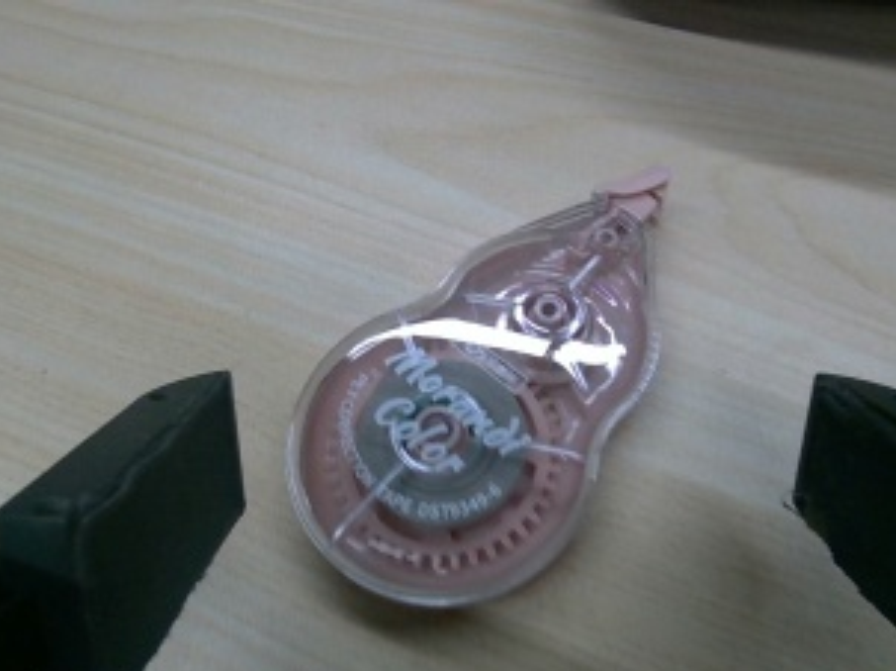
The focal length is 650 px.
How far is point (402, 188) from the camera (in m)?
0.15
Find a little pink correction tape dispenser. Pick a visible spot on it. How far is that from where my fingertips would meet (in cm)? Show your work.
Where the fingertips would meet: pixel (512, 393), depth ≈ 11.2 cm
Little pink correction tape dispenser: pixel (470, 396), depth ≈ 10.9 cm
Ahead = object depth - fingertip depth = 10.9 - 11.2 = -0.3 cm
Right of the fingertips ≈ -0.7 cm
Down from the fingertips ≈ 0.0 cm
Total distance = √(ahead² + right² + down²) = √((-0.3)² + (-0.7)² + 0.0²) = 0.8 cm
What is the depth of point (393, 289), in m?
0.14
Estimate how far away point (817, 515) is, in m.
0.09
